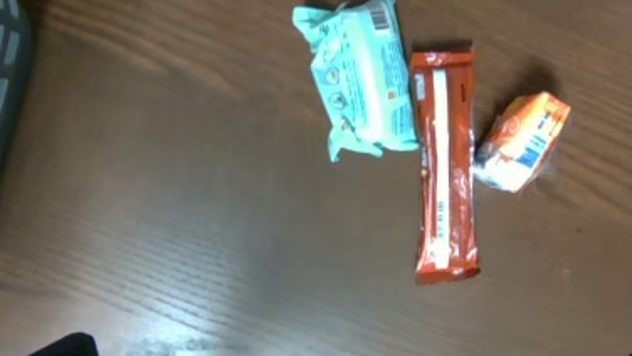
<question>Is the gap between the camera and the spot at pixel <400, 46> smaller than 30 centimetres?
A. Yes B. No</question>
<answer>B</answer>
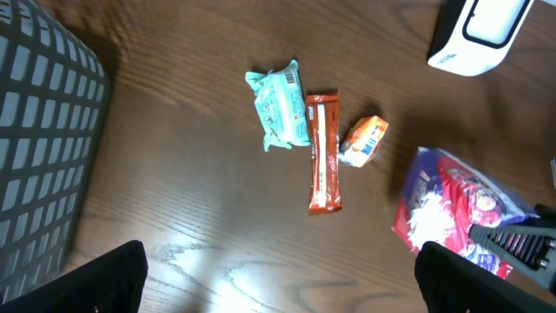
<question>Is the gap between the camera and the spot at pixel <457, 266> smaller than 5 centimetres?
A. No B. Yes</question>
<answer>A</answer>
